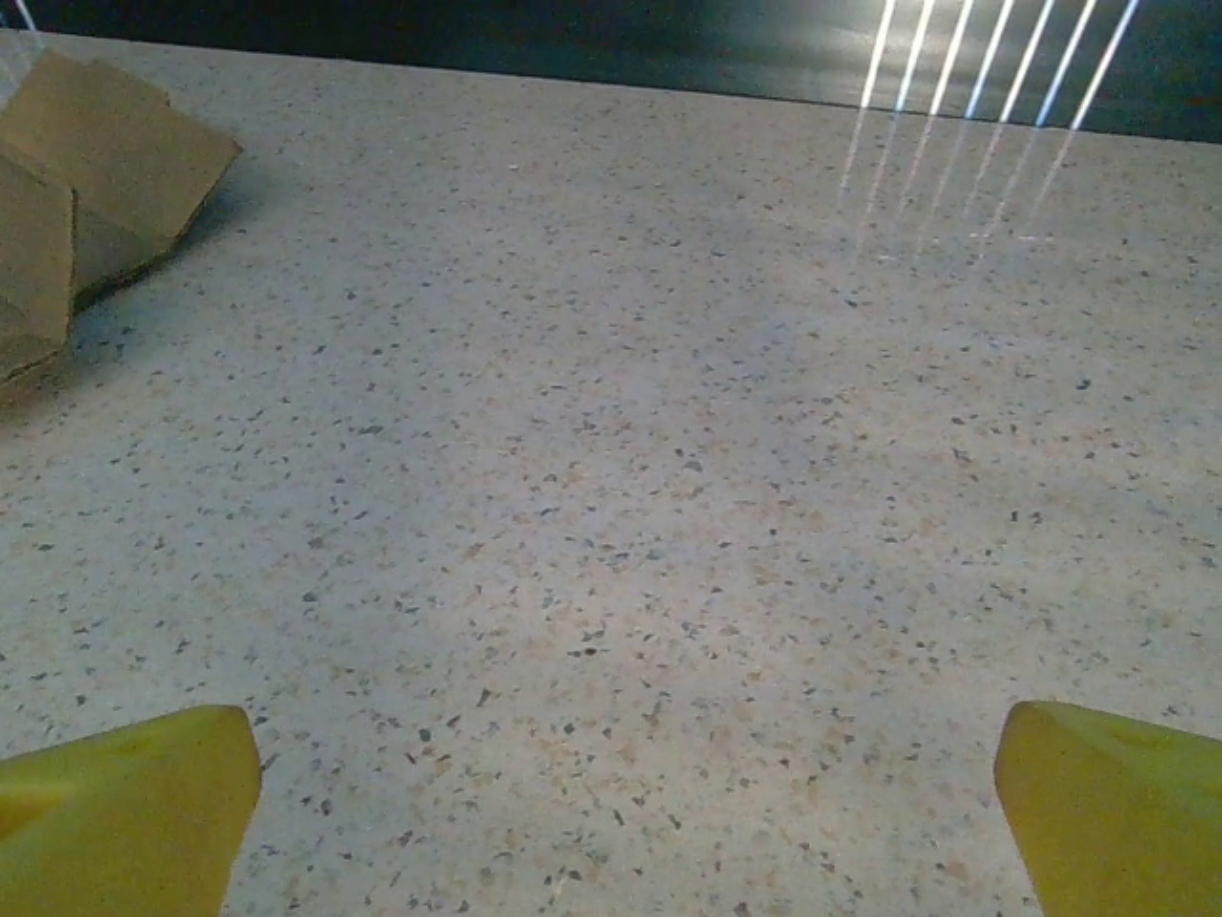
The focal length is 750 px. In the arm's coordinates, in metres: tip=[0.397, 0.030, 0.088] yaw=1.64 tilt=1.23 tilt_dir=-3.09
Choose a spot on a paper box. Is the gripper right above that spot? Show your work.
Paper box: at (94, 163)
Going straight down, the gripper lands at: (608, 906)
Offset right in the picture ≈ -0.220 m
Offset up in the picture ≈ 0.271 m
Picture right, in the arm's axes = (cos(yaw), sin(yaw)) = (cos(1.64), sin(1.64)) = (-0.069, 0.998)
Picture up, in the arm's axes = (-sin(yaw), cos(yaw)) = (-0.998, -0.069)
Move = offset right × picture right + offset up × picture up = -0.220 × (-0.069, 0.998) + 0.271 × (-0.998, -0.069) = (-0.255, -0.238) m
Target = tip + move = (0.397, 0.030) + (-0.255, -0.238) = (0.142, -0.208) m
Distance to move = √((-0.255)² + (-0.238)²) = 0.349 m
Lined up (within 0.02 m)? 0.349 ≥ 0.02, so no
